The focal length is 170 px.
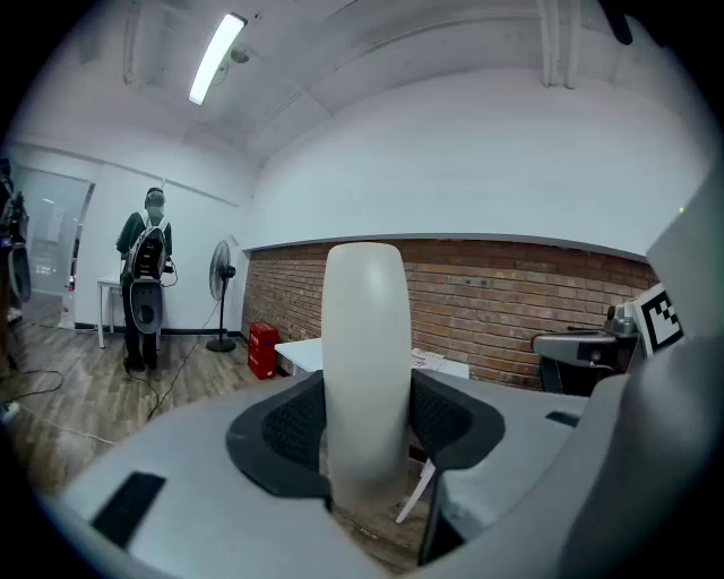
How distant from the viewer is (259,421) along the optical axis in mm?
38

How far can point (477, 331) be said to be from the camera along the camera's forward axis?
0.798 meters

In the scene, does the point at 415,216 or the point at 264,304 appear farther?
the point at 264,304

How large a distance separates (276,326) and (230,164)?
2733mm

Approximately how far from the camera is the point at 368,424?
0.070 metres

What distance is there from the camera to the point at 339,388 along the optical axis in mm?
76

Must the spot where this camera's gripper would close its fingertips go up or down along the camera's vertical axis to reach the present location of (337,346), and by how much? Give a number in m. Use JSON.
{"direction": "up", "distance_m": 0.025}

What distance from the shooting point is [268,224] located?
193.0 cm

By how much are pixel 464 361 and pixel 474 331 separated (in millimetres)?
171

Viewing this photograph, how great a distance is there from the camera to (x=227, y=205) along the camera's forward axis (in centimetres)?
214.8

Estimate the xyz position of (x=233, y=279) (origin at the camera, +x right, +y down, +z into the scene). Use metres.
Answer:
(-2.116, -0.147, 2.401)

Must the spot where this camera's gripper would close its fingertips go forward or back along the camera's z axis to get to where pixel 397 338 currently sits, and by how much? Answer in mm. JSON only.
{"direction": "back", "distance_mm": 27}

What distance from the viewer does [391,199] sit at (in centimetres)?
100.7

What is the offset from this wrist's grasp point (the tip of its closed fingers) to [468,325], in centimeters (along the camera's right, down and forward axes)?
(56.2, 14.3, 71.9)

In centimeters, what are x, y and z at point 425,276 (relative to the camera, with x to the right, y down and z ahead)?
(37.5, -7.5, 98.9)

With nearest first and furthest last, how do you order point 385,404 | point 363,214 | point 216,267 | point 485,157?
point 385,404
point 485,157
point 363,214
point 216,267

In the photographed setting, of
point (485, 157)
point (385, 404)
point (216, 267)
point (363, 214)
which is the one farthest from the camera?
point (216, 267)

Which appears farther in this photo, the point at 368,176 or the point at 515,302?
the point at 368,176

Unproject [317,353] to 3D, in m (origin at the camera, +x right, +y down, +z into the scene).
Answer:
(-0.213, 0.300, 0.751)

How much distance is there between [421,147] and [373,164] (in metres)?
0.370

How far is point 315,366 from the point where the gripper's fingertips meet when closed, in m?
0.589

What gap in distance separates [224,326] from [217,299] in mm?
695

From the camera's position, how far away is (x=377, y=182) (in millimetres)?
1085

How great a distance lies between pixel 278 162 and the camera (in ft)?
7.085

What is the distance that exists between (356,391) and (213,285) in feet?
8.630

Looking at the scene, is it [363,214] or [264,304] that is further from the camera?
[264,304]

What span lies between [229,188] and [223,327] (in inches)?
89.46
